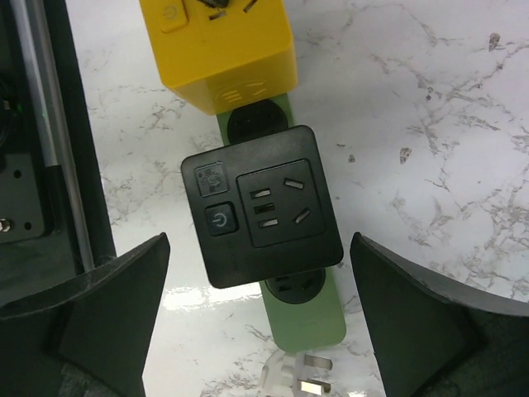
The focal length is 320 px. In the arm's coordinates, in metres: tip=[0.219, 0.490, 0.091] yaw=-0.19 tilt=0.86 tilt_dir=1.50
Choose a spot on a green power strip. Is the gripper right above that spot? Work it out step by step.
Green power strip: pixel (309, 326)
Going straight down, the gripper lands at: (258, 244)
Gap right in the image ≈ 0.023 m
Gap up in the image ≈ -0.058 m
Image right, in the arm's axes = (cos(yaw), sin(yaw)) = (cos(-0.19), sin(-0.19)) = (0.982, -0.189)
Image up, in the arm's axes = (-sin(yaw), cos(yaw)) = (0.189, 0.982)
Move = gap right × image right + gap up × image up = 0.023 × (0.982, -0.189) + (-0.058) × (0.189, 0.982) = (0.012, -0.061) m
Goal = tip + move = (0.219, 0.490) + (0.012, -0.061) = (0.231, 0.429) m
Length of the move = √(0.012² + (-0.061)²) = 0.062 m
Lined up (within 0.02 m)? 0.062 ≥ 0.02, so no
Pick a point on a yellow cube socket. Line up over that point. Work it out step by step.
Yellow cube socket: pixel (225, 59)
Going straight down, the gripper lands at: (258, 244)
Gap right in the image ≈ -0.012 m
Gap up in the image ≈ 0.080 m
Image right, in the arm's axes = (cos(yaw), sin(yaw)) = (cos(-0.19), sin(-0.19)) = (0.982, -0.189)
Image up, in the arm's axes = (-sin(yaw), cos(yaw)) = (0.189, 0.982)
Move = gap right × image right + gap up × image up = -0.012 × (0.982, -0.189) + 0.080 × (0.189, 0.982) = (0.003, 0.081) m
Goal = tip + move = (0.219, 0.490) + (0.003, 0.081) = (0.222, 0.571) m
Length of the move = √(0.003² + 0.081²) = 0.081 m
Lined up already (within 0.02 m)? 0.081 ≥ 0.02, so no
